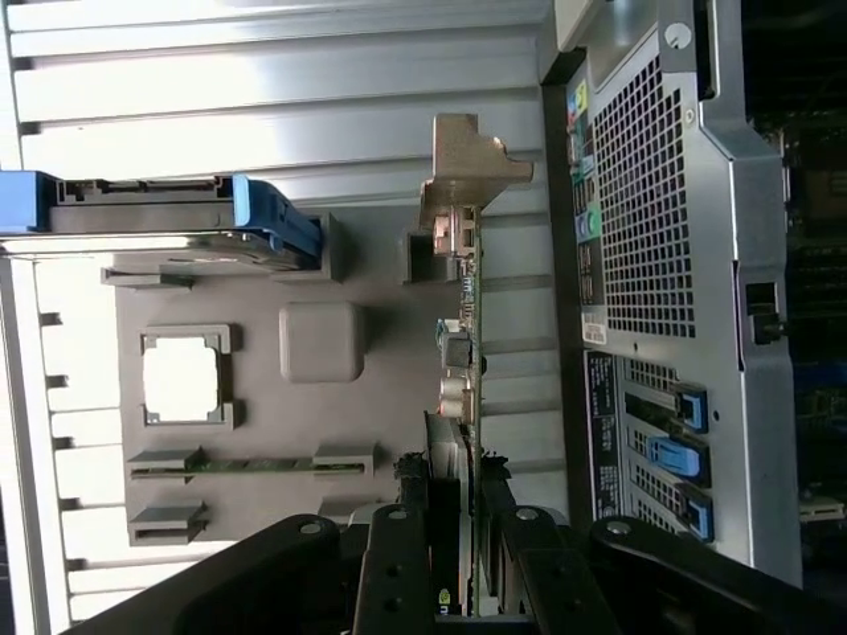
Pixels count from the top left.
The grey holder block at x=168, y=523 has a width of 2.4 cm.
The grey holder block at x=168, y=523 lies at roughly 30.3 cm from the camera.
